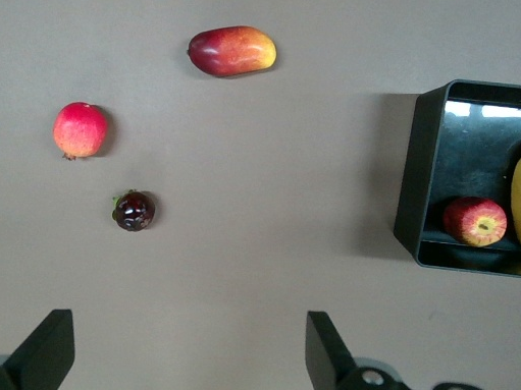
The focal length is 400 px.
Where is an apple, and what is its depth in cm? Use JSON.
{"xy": [474, 221], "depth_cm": 54.3}
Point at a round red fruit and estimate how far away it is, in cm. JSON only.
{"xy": [81, 122], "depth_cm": 55.1}
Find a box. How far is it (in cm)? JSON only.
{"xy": [472, 129], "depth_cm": 58.5}
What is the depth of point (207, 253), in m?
0.639
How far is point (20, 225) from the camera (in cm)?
65.0
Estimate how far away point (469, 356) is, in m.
0.641
